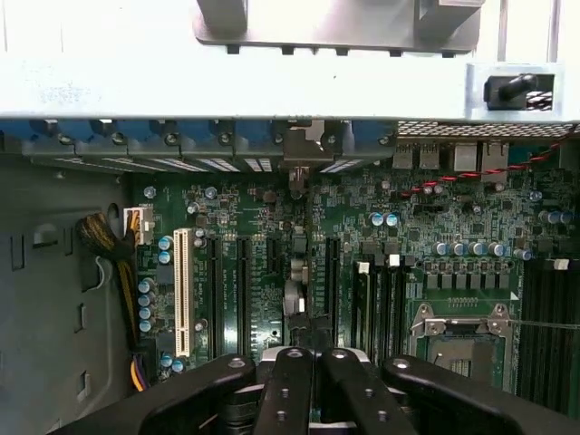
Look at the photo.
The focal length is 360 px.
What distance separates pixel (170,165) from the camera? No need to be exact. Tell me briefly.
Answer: The camera sees pixel (170,165) at a depth of 183 millimetres.
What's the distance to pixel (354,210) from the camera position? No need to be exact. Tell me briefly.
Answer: The range from the camera to pixel (354,210) is 248 millimetres.
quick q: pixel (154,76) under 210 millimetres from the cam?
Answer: Yes.
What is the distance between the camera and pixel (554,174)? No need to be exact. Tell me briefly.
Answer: From the viewpoint of this photo, pixel (554,174) is 251 millimetres away.
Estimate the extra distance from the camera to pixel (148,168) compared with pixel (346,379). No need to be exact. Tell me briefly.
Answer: The additional distance from the camera to pixel (148,168), beyond pixel (346,379), is 99 millimetres.
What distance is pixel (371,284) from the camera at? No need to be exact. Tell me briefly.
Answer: Looking through the camera, pixel (371,284) is about 247 millimetres away.
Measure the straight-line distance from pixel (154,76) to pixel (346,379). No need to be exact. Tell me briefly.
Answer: The actual distance between pixel (154,76) and pixel (346,379) is close to 96 millimetres.
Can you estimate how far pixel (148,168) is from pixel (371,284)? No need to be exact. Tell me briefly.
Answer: Going straight from pixel (371,284) to pixel (148,168) covers 161 millimetres.
